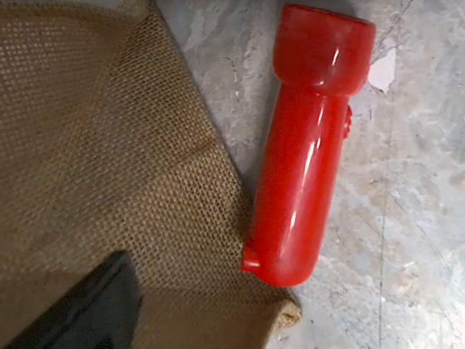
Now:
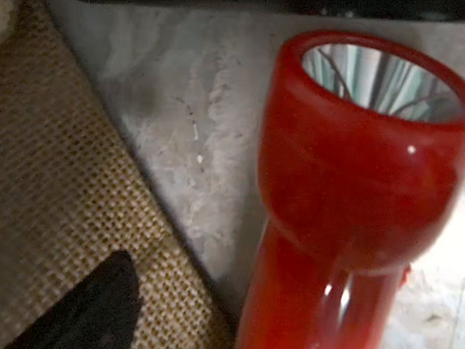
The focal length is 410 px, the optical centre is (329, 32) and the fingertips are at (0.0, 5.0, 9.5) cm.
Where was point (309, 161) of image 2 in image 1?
[297, 37]
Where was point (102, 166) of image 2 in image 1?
[184, 92]
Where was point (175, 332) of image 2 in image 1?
[221, 193]
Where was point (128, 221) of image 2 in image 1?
[197, 123]
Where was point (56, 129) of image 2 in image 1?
[162, 69]
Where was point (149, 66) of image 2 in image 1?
[211, 40]
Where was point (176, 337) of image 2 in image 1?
[221, 196]
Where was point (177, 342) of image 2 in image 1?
[221, 200]
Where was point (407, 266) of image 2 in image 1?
[345, 100]
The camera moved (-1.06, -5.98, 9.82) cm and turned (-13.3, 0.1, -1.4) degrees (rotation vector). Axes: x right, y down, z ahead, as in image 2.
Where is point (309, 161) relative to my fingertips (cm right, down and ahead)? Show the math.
Same point in image 1: (297, 37)
Lens distortion: small
With the camera's turn undone = (297, 37) rotated by (13.3, -0.1, 1.4) degrees = (297, -60)
Parallax in y = -60 - 161 = -221 px
Pixels from centre = -60 - 32 = -92 px
Depth = (focal length · move down - pixels from centre · move ahead) / parallax = (410 · (-5.98) - (-92) · 9.82) / (-221) = (-2451.8 - (-903.44)) / (-221) = -1548.36 / (-221) = 7.0 cm
Right of the camera = (x - centre x) · depth / focal length = (309 - 329) · 7.0 / 410 = -0.3 cm
Down from the camera = (y - centre y) · depth / focal length = (161 - 32) · 7.0 / 410 = 2.2 cm
Offset = (right, down, depth) - fingertips = (-0.3, 2.2, 7.0) - (0.0, 5.0, 9.5) = (-0.3, -2.8, -2.5) cm
Would the fingertips close on that exact spot? no
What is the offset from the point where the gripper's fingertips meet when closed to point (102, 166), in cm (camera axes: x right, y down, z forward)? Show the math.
Same point in image 1: (184, 92)
Lens distortion: small
With the camera's turn undone = (184, 92) rotated by (13.3, -0.1, 1.4) degrees = (184, -7)
Parallax in y = -7 - 166 = -173 px
Pixels from centre = -7 - 32 = -39 px
Depth = (focal length · move down - pixels from centre · move ahead) / parallax = (410 · (-5.98) - (-39) · 9.82) / (-173) = (-2451.8 - (-382.98)) / (-173) = -2068.82 / (-173) = 12.0 cm
Right of the camera ≈ -6.6 cm
Down from the camera ≈ 3.7 cm
Offset = (right, down, depth) - fingertips = (-6.6, 3.7, 12.0) - (0.0, 5.0, 9.5) = (-6.6, -1.3, 2.5) cm
Would the fingertips close on that exact spot? no
